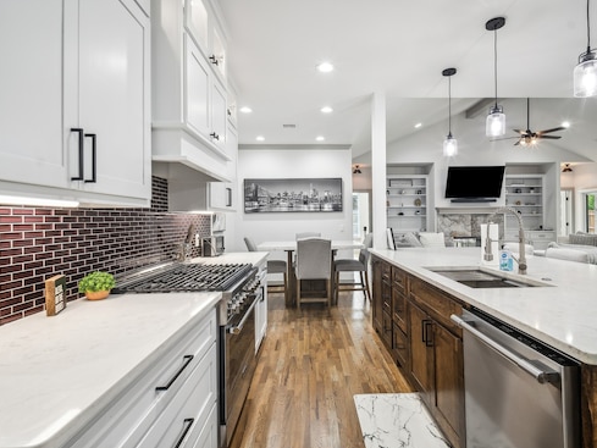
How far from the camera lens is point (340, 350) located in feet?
9.88

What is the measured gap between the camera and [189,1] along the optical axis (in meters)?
1.70

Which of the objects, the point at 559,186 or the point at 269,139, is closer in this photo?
the point at 269,139

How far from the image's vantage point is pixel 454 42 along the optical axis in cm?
254

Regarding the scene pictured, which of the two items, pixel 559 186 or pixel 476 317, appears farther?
pixel 559 186

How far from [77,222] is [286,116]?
3428mm

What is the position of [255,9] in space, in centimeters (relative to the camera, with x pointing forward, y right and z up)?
(222, -29, 151)

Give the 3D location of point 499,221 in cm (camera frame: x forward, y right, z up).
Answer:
(731, 493, 7)

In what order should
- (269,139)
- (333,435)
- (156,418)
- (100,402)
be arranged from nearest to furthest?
1. (100,402)
2. (156,418)
3. (333,435)
4. (269,139)

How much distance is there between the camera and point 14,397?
672 mm

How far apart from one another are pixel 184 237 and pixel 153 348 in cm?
200

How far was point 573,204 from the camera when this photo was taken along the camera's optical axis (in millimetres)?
8041

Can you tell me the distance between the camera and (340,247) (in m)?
4.42

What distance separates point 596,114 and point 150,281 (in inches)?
312

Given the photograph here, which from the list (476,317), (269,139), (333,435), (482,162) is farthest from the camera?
(482,162)

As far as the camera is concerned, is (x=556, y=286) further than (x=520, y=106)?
No

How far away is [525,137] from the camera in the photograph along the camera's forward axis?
511 centimetres

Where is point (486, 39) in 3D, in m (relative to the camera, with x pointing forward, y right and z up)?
(2.50, 1.58, 1.55)

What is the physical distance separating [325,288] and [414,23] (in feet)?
11.8

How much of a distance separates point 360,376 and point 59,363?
217cm

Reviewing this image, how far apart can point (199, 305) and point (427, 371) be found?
1409 mm

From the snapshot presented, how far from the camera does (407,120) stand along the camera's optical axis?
18.7 ft

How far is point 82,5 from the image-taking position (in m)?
1.02
